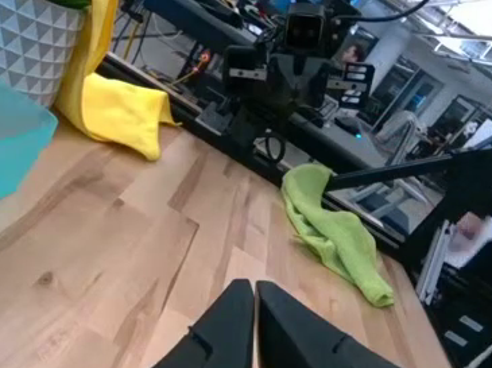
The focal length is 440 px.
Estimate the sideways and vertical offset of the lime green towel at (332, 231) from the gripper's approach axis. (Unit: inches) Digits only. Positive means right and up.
4.8, -4.9
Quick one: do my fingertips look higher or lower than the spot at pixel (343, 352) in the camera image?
higher
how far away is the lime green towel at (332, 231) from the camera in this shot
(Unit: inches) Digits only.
19.6
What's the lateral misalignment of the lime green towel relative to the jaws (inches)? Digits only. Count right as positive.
4.8
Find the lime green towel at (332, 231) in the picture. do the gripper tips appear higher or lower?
lower
